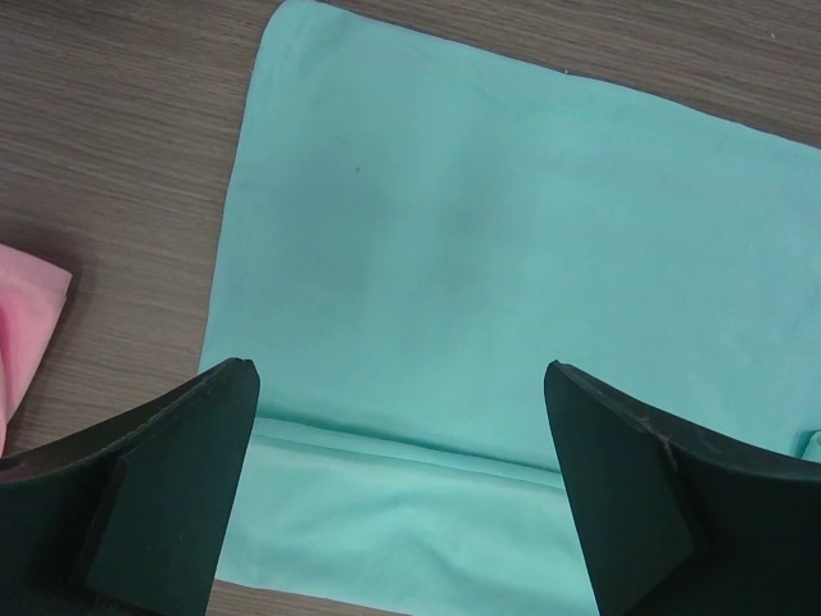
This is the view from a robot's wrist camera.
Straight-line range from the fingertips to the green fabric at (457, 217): 15.9 cm.
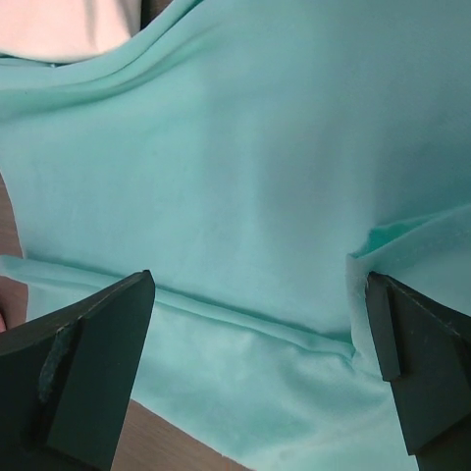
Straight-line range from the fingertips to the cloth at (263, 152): 7.8 cm.
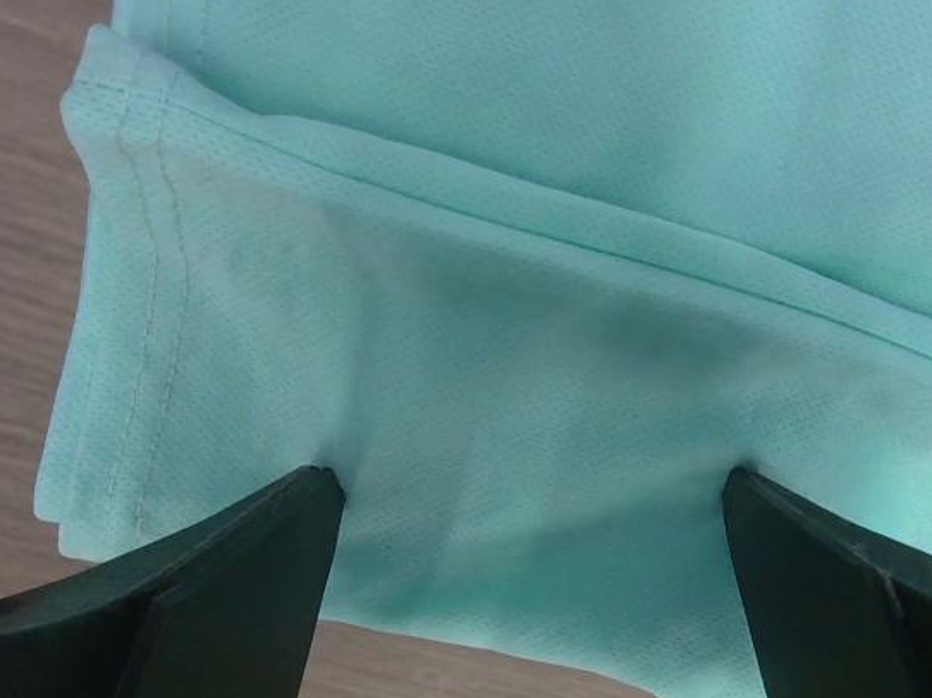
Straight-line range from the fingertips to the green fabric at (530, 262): 5.0 cm.
